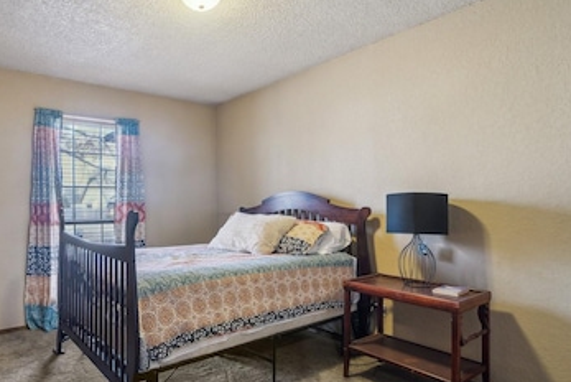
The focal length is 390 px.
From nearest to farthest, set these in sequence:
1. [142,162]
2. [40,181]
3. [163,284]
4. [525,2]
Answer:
[163,284], [525,2], [40,181], [142,162]

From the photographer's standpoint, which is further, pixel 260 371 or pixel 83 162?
pixel 83 162

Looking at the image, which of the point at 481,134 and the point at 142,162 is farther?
the point at 142,162

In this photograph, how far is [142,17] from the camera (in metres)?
2.54

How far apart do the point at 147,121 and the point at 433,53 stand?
9.27 ft

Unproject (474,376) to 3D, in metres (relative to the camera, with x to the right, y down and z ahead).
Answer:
(1.03, 1.07, 2.47)

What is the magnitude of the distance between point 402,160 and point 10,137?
3413mm

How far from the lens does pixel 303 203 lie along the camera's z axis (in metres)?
3.80

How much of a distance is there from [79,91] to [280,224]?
8.04ft

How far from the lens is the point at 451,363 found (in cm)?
239

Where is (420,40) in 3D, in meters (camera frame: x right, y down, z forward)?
(0.91, -1.08, 3.13)

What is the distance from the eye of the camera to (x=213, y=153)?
4834 mm

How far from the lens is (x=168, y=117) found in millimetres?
4409

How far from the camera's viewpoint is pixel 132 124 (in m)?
3.99

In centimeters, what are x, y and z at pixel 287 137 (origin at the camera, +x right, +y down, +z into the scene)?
(-5, -54, 406)

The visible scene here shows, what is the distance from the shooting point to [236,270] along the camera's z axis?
8.08ft

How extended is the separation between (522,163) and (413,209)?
25.9 inches

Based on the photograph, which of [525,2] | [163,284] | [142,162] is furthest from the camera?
[142,162]

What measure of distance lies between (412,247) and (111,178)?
2958 mm

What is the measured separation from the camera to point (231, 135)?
15.4 ft

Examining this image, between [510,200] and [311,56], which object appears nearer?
[510,200]

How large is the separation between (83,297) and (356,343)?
1919mm

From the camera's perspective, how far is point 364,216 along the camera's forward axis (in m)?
3.34
